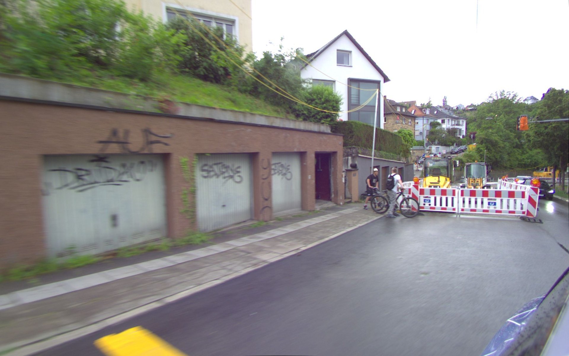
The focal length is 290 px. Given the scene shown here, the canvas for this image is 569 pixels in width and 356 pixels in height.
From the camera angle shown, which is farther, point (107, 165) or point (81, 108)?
point (107, 165)

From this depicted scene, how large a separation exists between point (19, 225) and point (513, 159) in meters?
82.2

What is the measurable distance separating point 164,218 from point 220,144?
213cm

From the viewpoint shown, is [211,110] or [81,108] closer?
[81,108]

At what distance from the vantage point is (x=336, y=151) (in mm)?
13414

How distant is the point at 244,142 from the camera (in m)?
7.99

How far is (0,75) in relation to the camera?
4361mm

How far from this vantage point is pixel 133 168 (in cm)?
586

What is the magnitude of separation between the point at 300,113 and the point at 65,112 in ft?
47.4

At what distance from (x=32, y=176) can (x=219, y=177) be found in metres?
4.03

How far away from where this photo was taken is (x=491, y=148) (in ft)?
196

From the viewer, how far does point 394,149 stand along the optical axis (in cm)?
2434

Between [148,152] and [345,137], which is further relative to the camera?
[345,137]

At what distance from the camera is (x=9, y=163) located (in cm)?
414

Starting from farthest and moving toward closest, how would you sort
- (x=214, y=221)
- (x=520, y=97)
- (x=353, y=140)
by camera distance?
1. (x=520, y=97)
2. (x=353, y=140)
3. (x=214, y=221)

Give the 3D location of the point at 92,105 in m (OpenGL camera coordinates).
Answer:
(-3.46, 1.21, -5.40)

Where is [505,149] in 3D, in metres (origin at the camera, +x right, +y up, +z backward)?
(46.15, 4.95, -60.46)

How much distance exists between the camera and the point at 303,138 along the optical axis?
10.6 meters

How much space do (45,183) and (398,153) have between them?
83.1 ft

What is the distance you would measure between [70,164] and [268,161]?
16.6ft

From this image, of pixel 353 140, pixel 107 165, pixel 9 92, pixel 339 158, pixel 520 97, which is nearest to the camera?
pixel 9 92

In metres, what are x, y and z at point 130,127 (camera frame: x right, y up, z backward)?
(-2.79, 0.85, -5.49)

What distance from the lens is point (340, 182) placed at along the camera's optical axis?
13.7 m
